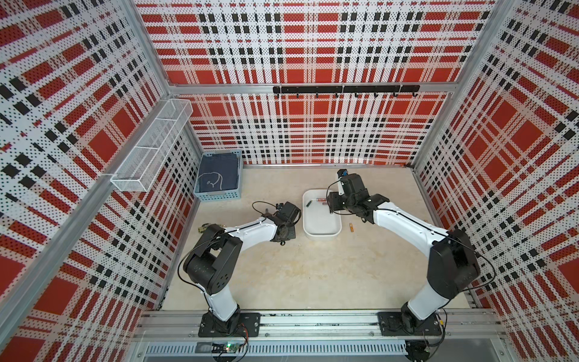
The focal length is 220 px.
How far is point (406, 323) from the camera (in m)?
0.667
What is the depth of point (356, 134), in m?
1.146
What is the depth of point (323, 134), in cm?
113.9
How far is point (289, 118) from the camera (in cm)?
105.9
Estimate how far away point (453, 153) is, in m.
0.976
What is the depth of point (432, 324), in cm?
74.3
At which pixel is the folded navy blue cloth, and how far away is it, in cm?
(218, 172), 109.8 cm
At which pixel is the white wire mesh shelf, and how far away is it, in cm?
(137, 173), 69.4 cm
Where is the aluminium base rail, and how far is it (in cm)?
(285, 337), 74.3 cm
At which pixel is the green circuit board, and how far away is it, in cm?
(218, 348), 73.3 cm
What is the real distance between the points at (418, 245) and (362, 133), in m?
0.751
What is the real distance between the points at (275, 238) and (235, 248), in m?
0.218
